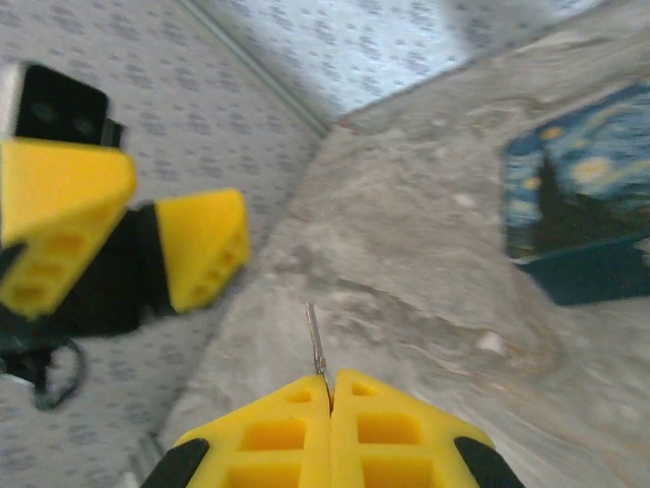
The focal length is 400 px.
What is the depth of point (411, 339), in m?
0.396
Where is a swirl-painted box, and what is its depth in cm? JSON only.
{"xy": [576, 193], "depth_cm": 26.3}
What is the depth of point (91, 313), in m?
0.172
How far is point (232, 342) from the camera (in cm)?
67.1
